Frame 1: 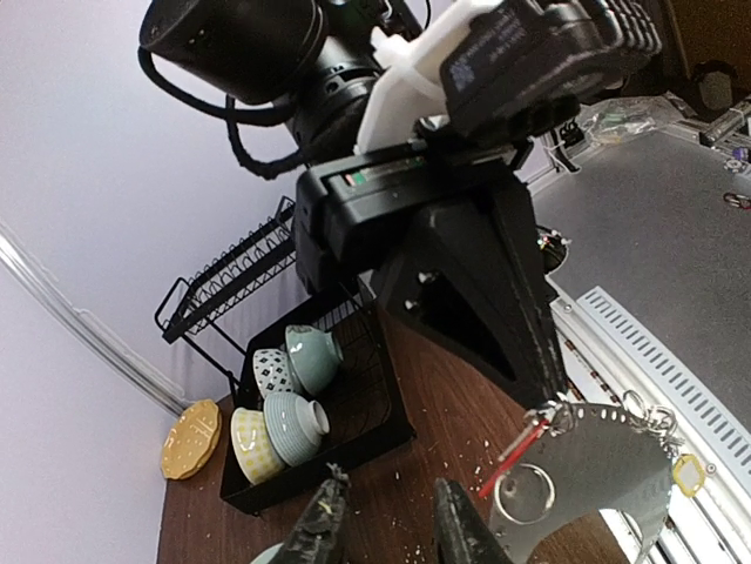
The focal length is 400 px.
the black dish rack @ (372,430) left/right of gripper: left
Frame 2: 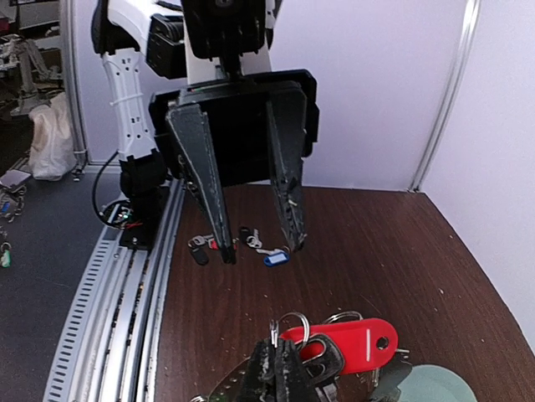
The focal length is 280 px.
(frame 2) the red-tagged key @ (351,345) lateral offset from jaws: 1 in to the right
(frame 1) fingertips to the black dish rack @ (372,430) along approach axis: 10 in
